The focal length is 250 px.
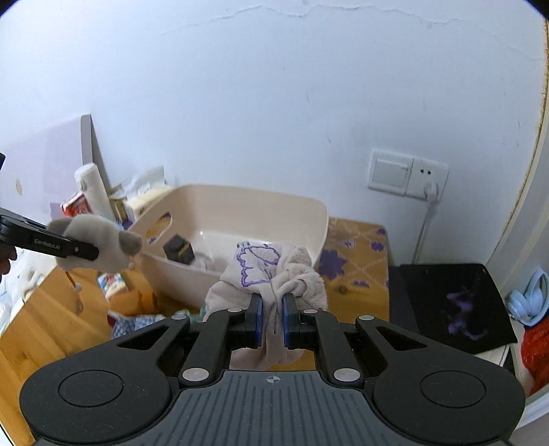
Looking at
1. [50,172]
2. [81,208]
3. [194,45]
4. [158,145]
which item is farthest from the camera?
[50,172]

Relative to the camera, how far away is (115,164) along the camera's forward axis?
2.201ft

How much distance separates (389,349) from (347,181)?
0.49 m

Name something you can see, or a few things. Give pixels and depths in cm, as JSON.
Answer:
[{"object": "crumpled pale pink cloth", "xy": [271, 271], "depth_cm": 13.6}]

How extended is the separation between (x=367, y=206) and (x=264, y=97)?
30.8 cm

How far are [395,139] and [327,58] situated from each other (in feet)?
0.64

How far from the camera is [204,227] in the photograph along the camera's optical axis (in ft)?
1.73

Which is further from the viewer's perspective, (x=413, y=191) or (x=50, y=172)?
(x=50, y=172)

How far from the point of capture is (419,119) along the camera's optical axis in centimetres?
38.1

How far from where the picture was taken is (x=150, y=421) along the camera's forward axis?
0.04 metres

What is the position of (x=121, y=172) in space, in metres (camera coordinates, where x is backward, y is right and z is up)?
(-0.683, -0.448, 0.225)

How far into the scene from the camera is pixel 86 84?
0.51 meters

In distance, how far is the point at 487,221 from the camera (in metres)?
0.44

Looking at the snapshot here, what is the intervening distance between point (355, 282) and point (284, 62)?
1.361 feet

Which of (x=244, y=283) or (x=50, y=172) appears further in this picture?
(x=50, y=172)

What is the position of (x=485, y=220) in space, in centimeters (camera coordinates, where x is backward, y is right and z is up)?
(-44.4, 48.9, 5.9)

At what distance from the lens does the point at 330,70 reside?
381 mm

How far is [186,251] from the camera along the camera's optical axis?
0.37 m
